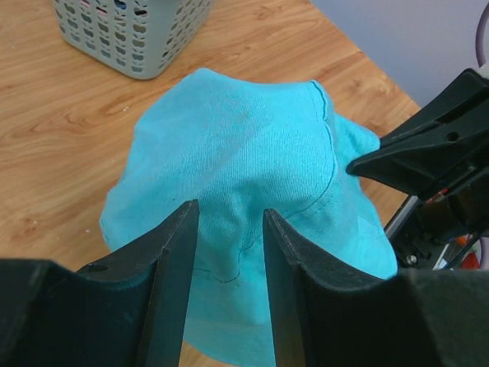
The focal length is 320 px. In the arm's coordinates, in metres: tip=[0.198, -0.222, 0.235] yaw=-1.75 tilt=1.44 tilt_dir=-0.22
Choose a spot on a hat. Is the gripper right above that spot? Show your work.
Hat: at (243, 148)
Spot straight below the gripper: (221, 221)
Gap right in the picture: about 0.004 m
Gap up in the picture: about 0.032 m
Picture right, in the arm's axes = (cos(yaw), sin(yaw)) = (cos(-1.75), sin(-1.75)) = (-0.178, -0.984)
Picture up, in the arm's axes = (-sin(yaw), cos(yaw)) = (0.984, -0.178)
Move = gap right * picture right + gap up * picture up = 0.004 * (-0.178, -0.984) + 0.032 * (0.984, -0.178) = (0.031, -0.010) m
Target = tip + move = (0.198, -0.222) + (0.031, -0.010) = (0.229, -0.232) m
Length of the move = sqrt(0.031^2 + (-0.010)^2) = 0.033 m
Lined up (within 0.02 m)? 0.033 >= 0.02, so no
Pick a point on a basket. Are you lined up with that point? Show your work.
Basket: at (132, 20)
Spot straight below the gripper: (221, 221)
Gap right in the picture: about -0.085 m
Gap up in the picture: about 0.264 m
Picture right, in the arm's axes = (cos(yaw), sin(yaw)) = (cos(-1.75), sin(-1.75)) = (-0.178, -0.984)
Picture up, in the arm's axes = (-sin(yaw), cos(yaw)) = (0.984, -0.178)
Move = gap right * picture right + gap up * picture up = -0.085 * (-0.178, -0.984) + 0.264 * (0.984, -0.178) = (0.275, 0.037) m
Target = tip + move = (0.198, -0.222) + (0.275, 0.037) = (0.473, -0.185) m
Length of the move = sqrt(0.275^2 + 0.037^2) = 0.277 m
Lined up (within 0.02 m)? 0.277 >= 0.02, so no
